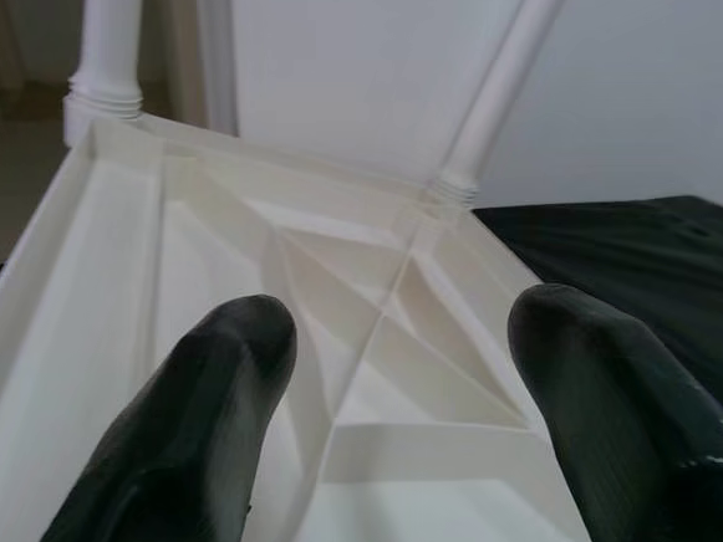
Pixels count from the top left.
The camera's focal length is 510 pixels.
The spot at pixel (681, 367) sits 6.8 cm from the camera.
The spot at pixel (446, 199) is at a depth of 43.6 cm.
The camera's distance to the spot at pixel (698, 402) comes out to 6.1 cm.
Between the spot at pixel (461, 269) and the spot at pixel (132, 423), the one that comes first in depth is the spot at pixel (132, 423).
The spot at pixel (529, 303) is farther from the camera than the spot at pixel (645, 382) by 3.2 cm.
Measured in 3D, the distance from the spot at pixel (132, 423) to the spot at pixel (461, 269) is 33.0 cm.
